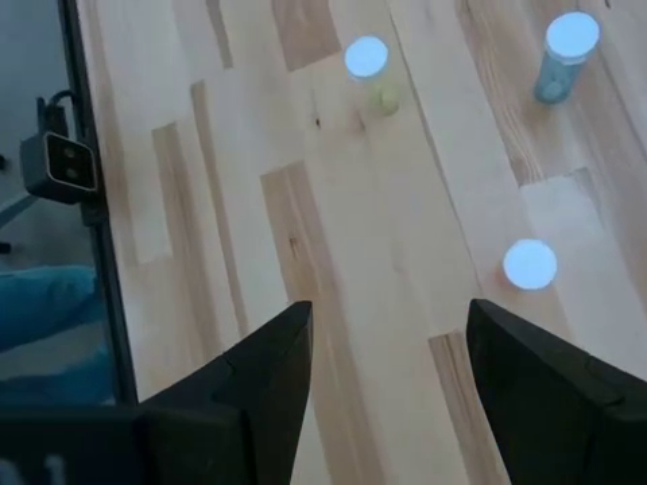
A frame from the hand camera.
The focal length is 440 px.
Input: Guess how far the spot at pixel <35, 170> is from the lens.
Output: I'd estimate 34.5 cm.
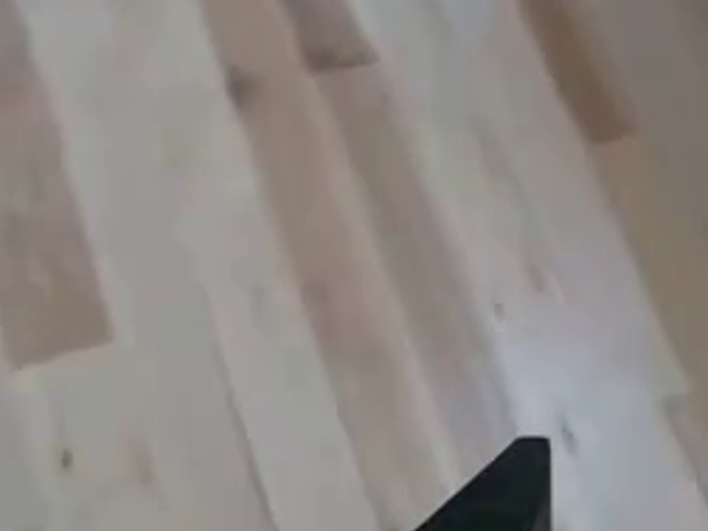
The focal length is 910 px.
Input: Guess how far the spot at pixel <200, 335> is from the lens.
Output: I'd estimate 47.2 cm.
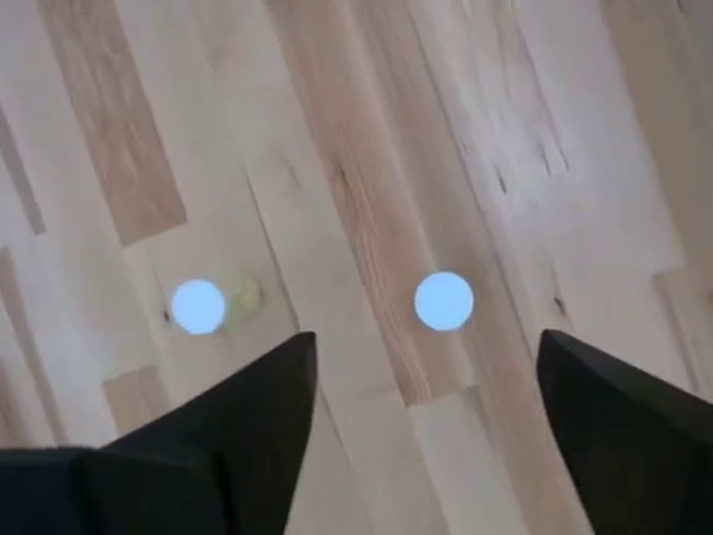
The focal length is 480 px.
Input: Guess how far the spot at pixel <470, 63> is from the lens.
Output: I'd estimate 27.1 cm.
